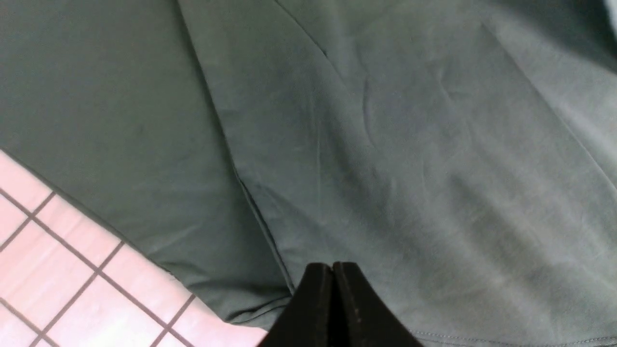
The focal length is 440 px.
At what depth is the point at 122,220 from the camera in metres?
0.240

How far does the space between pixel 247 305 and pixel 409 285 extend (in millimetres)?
89

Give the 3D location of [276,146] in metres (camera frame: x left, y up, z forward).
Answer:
(0.024, 0.020, 0.256)

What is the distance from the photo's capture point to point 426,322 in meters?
0.241

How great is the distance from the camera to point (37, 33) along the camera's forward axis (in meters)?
0.261

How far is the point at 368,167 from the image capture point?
0.258 metres

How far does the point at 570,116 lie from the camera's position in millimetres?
278

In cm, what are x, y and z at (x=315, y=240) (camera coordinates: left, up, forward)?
(0.1, -3.3, 24.6)

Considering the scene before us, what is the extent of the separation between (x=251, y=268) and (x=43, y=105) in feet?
0.498

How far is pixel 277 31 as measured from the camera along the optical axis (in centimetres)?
27.4

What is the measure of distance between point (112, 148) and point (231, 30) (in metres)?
0.100

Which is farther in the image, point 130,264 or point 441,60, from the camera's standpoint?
point 441,60

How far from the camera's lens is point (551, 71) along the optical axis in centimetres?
28.5

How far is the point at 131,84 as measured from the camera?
0.259m

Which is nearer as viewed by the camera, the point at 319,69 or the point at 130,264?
the point at 130,264

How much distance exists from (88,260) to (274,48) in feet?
0.529

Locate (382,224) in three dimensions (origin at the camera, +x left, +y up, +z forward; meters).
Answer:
(-0.037, -0.025, 0.251)

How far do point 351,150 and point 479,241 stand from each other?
91mm

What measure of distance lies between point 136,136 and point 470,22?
0.221 meters

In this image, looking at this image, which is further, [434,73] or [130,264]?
[434,73]

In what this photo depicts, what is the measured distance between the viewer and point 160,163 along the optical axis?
9.80 inches
